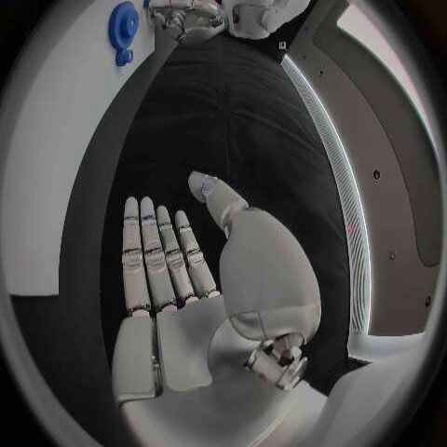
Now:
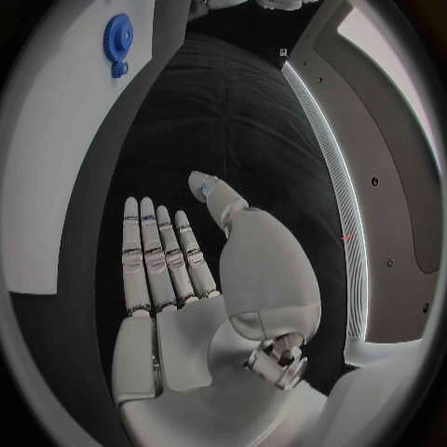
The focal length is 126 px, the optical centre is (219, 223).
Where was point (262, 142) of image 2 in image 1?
[263, 136]
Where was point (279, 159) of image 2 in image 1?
[281, 153]
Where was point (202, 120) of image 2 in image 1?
[203, 115]
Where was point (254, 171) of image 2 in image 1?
[256, 165]
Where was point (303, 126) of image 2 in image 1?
[303, 119]
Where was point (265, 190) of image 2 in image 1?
[268, 184]
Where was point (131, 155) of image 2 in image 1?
[132, 152]
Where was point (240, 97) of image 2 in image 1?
[240, 91]
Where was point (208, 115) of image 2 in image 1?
[208, 109]
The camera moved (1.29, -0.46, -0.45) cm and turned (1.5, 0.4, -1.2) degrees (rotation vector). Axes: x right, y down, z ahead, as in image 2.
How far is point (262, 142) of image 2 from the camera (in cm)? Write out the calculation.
Same point in image 1: (263, 136)
Lens distortion: too large to triangulate
Estimated depth ~ 84.1 cm
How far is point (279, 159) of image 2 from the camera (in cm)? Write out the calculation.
Same point in image 1: (281, 153)
Lens distortion: too large to triangulate
Estimated depth ~ 86.4 cm
